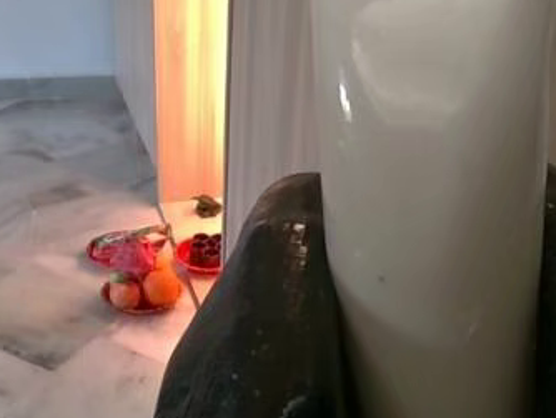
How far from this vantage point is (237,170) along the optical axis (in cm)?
103.5

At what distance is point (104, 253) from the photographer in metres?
1.50

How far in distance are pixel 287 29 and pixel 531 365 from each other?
74.6cm

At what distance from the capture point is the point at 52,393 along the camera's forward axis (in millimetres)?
1152

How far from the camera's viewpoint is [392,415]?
6.3 cm

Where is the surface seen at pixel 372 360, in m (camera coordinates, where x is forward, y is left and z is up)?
(0.063, -0.009, -0.014)

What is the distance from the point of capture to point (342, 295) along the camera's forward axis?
0.06 meters

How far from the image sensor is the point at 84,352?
49.14 inches

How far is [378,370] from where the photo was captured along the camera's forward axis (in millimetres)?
63

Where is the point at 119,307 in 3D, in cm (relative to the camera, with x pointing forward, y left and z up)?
(134.3, 30.6, -19.1)

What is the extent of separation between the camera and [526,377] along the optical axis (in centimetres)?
6.0

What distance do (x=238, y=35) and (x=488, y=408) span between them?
93.8 cm

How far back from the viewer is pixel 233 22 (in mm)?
971

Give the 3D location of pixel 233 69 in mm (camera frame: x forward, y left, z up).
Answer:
(990, 62, 204)
